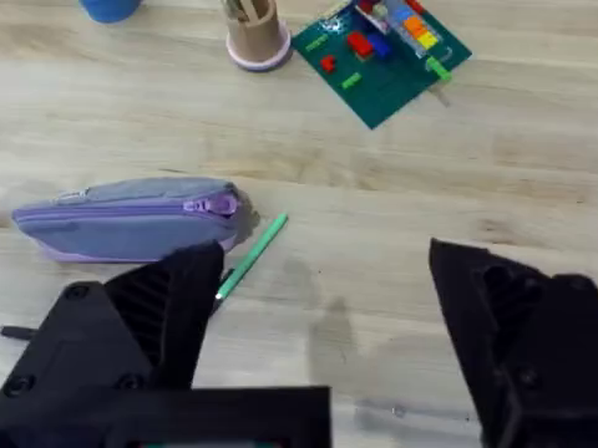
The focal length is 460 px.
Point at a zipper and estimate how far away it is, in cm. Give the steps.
Position in the image: (216, 207)
Opposite edges: (50, 207), (236, 207)
Size in the image = 236 - 50 = 186 px
True size ~ 17.8 cm
Depth = focal length * true size / size in the image = 460 * 17.8 / 186 = 44.0 cm
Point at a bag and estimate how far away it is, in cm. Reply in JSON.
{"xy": [125, 222], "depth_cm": 43.2}
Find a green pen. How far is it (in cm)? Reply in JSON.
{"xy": [277, 224], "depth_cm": 49.8}
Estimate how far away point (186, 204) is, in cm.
41.8
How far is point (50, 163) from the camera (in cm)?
54.2
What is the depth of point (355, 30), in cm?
55.1
